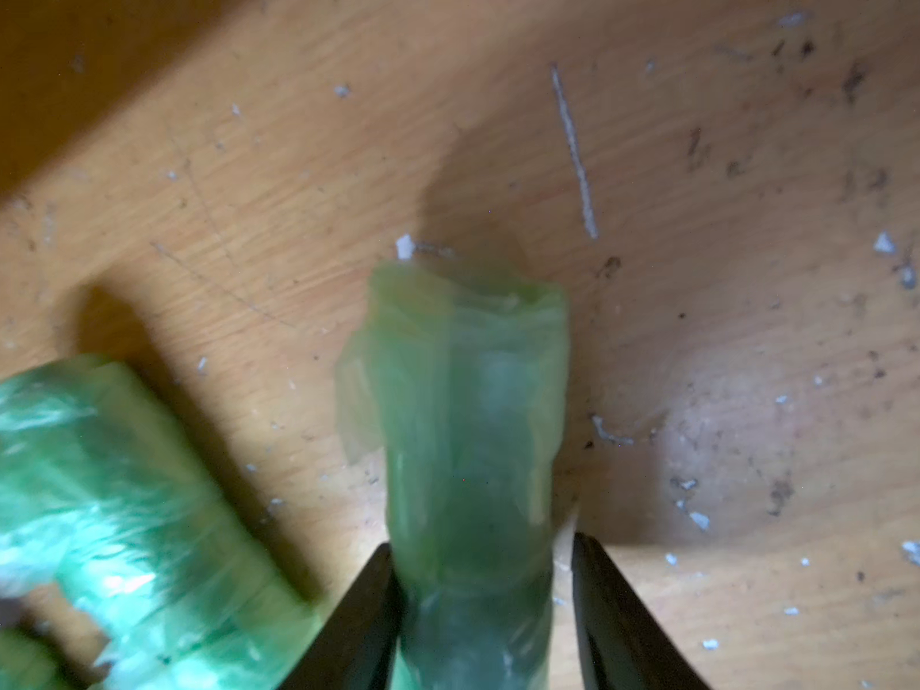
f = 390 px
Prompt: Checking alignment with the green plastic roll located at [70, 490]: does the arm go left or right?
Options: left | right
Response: left

